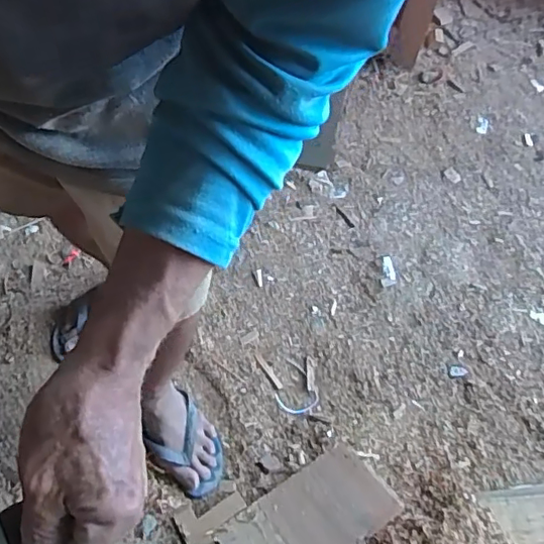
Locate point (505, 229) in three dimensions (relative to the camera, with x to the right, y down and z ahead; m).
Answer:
(0.517, -0.101, 1.349)

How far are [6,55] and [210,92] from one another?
11.0 centimetres

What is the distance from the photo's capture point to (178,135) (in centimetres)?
31.4

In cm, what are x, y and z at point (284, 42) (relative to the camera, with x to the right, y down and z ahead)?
(0.6, -12.0, 28.9)

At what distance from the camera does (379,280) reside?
4.087ft

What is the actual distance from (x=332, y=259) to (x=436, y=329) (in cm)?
24.7

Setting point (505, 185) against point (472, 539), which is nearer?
point (472, 539)

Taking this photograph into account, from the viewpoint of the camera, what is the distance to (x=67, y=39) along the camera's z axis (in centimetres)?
27.4

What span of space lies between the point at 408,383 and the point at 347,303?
191 millimetres

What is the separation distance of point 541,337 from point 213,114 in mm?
1115

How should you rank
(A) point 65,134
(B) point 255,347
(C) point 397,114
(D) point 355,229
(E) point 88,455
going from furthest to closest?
(C) point 397,114 > (D) point 355,229 > (B) point 255,347 > (A) point 65,134 > (E) point 88,455

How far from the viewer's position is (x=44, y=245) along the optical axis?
1159 mm

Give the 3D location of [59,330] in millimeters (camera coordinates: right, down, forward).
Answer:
(-417, 114, 1079)

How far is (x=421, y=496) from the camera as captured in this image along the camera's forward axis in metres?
1.031

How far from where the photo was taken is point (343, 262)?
1.252 meters

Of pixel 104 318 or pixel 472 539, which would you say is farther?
pixel 472 539

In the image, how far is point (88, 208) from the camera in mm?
528

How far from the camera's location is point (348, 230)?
1.289m

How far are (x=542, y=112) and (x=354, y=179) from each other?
1.841 ft

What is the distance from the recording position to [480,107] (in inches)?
58.55

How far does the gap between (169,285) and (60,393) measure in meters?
0.082

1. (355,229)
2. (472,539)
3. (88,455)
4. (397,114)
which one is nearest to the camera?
(88,455)

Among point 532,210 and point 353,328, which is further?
point 532,210
